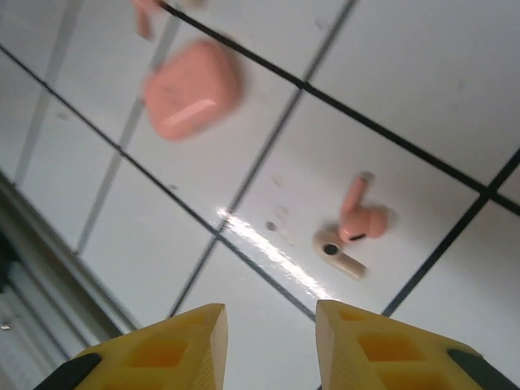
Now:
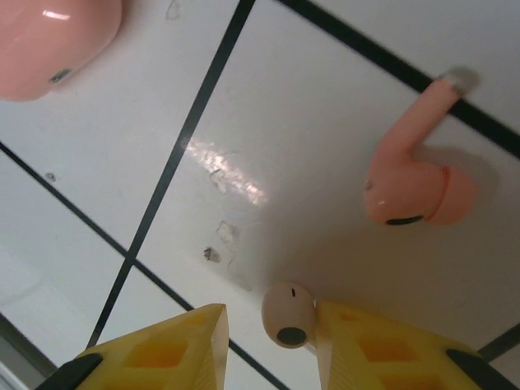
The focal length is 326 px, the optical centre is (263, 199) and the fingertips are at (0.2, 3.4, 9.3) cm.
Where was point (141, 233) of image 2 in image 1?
[225, 217]
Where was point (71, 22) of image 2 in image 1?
[215, 105]
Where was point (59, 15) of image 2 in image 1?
[210, 102]
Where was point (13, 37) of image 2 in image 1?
[183, 111]
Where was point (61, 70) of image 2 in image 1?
[202, 126]
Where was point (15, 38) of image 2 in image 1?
[184, 111]
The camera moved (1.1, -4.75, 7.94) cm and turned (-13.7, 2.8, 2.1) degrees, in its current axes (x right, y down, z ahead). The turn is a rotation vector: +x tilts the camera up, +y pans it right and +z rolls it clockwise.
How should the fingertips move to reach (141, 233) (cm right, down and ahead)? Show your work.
Same point in image 1: (225, 217)
Lens distortion: small
Corrected for the turn = (225, 217) rotated by (13.7, -2.8, -2.1) degrees = (207, 140)
Parallax in y = 140 - 233 = -93 px
Pixels from centre = 140 - 199 = -59 px
Depth = (focal length × move down - pixels from centre × move ahead) / parallax = (326 × (-4.75) - (-59) × 7.94) / (-93) = (-1548.5 - (-468.46)) / (-93) = -1080.04 / (-93) = 11.6 cm
Right of the camera = (x - centre x) × depth / focal length = (141 - 263) × 11.6 / 326 = -4.3 cm
Down from the camera = (y - centre y) × depth / focal length = (233 - 199) × 11.6 / 326 = 1.2 cm
Offset = (right, down, depth) - fingertips = (-4.3, 1.2, 11.6) - (0.2, 3.4, 9.3) = (-4.5, -2.2, 2.3) cm
Is that point where the fingertips would close? no
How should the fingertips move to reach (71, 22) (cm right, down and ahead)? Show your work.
Same point in image 1: (215, 105)
Lens distortion: small
Corrected for the turn = (215, 105) rotated by (13.7, -2.8, -2.1) degrees = (187, 13)
Parallax in x = 187 - 71 = 116 px
Pixels from centre = 187 - 263 = -76 px
Depth = (focal length × move right - pixels from centre × move ahead) / parallax = (326 × 1.1 - (-76) × 7.94) / 116 = (358.6 - (-603.44)) / 116 = 962.04 / 116 = 8.3 cm
Right of the camera = (x - centre x) × depth / focal length = (71 - 263) × 8.3 / 326 = -4.9 cm
Down from the camera = (y - centre y) × depth / focal length = (22 - 199) × 8.3 / 326 = -4.5 cm
Offset = (right, down, depth) - fingertips = (-4.9, -4.5, 8.3) - (0.2, 3.4, 9.3) = (-5.1, -7.9, -1.0) cm
Is that point where the fingertips would close? no
